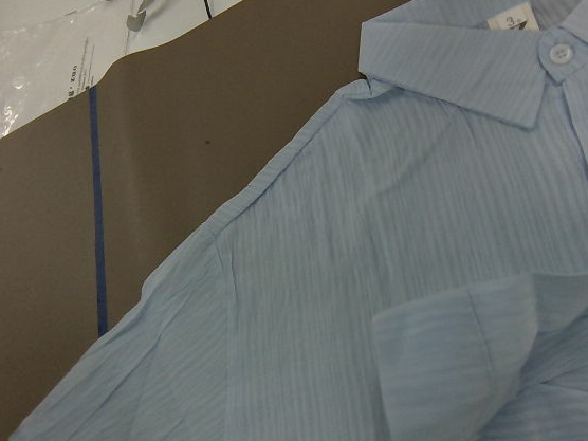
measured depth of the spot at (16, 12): 30.6 in
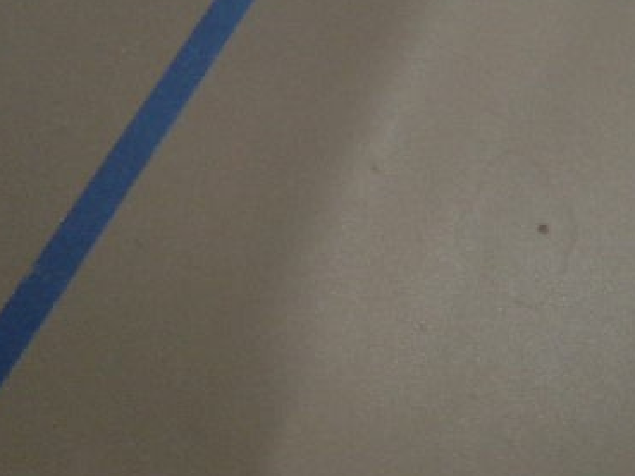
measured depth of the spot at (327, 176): 9.4 in
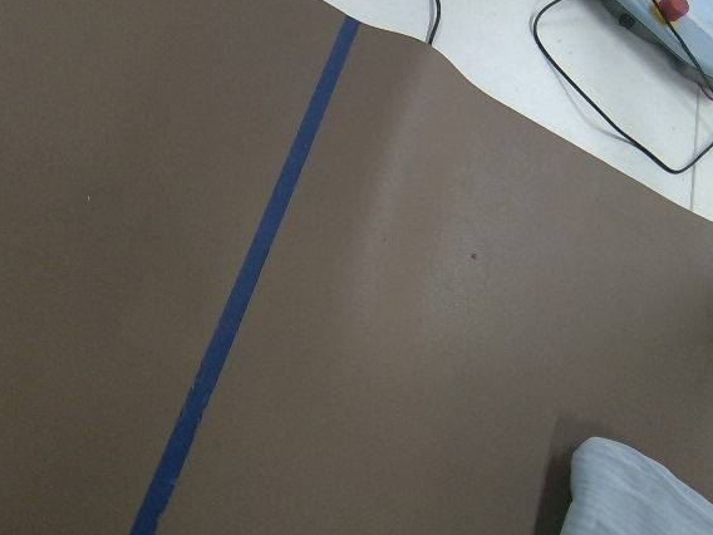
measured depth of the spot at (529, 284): 14.3 in
